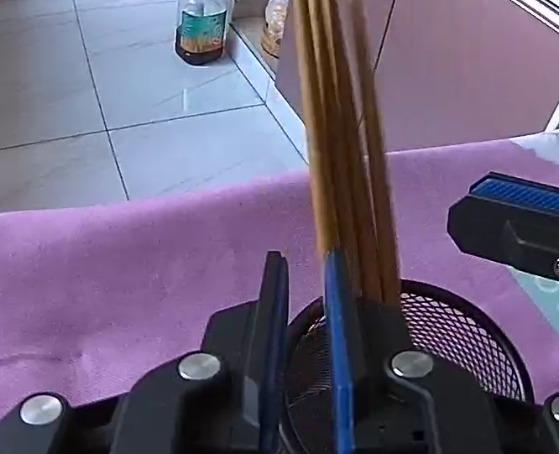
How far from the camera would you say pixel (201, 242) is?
29.5cm
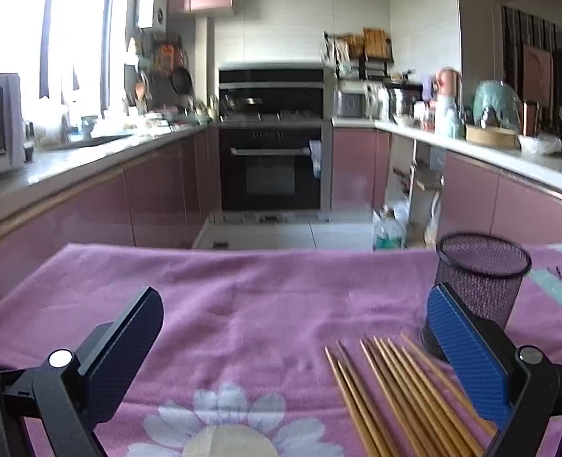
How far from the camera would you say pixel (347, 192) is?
246.6cm
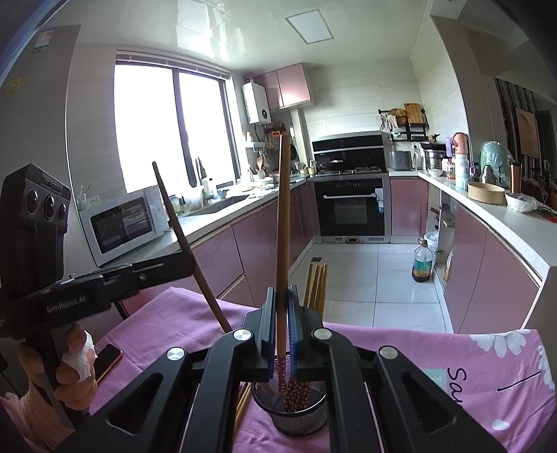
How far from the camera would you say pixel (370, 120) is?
217.4cm
